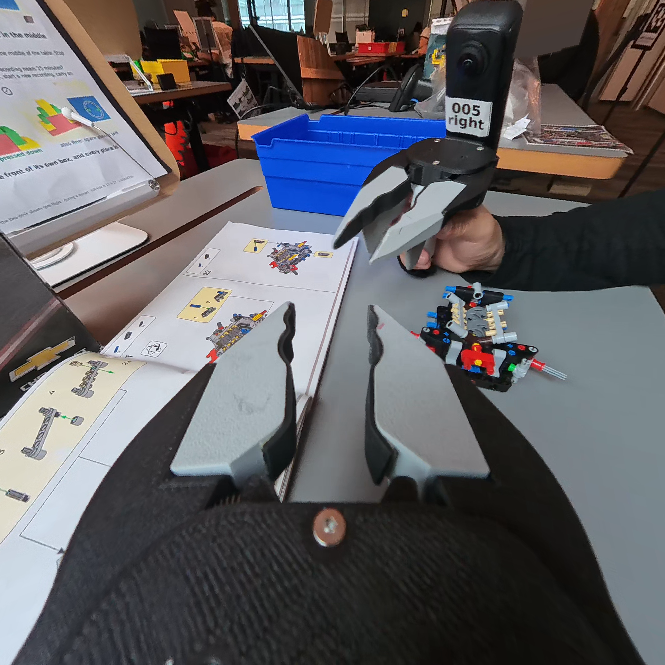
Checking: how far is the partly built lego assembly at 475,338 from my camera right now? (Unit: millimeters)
221 mm
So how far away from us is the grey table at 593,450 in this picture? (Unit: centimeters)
18.6 cm
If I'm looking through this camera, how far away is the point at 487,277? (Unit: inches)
12.3 in
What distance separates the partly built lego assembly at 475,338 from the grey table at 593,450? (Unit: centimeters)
10.2 cm
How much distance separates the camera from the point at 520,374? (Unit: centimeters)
21.0 cm
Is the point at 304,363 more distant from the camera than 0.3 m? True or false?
false
